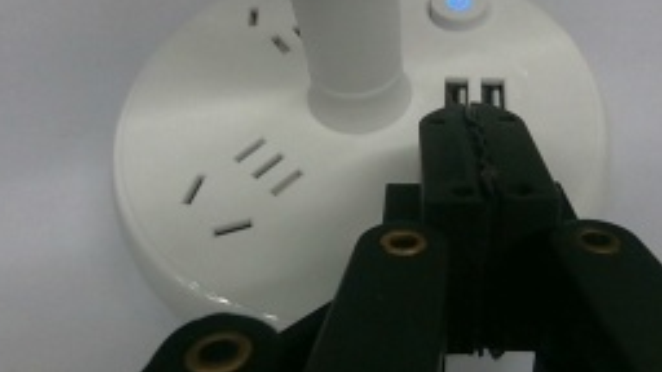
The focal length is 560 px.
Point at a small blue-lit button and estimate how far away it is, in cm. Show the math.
Position in the image: (456, 6)
Edges: (430, 10), (487, 10)
Apparent span = 487 − 430 = 57 px
Physical span ≈ 1.5 cm
Depth = focal length × physical span / apparent span = 560 × 1.5 / 57 = 14.7 cm
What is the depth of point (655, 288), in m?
0.064
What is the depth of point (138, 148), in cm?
12.6
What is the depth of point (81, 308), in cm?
13.4
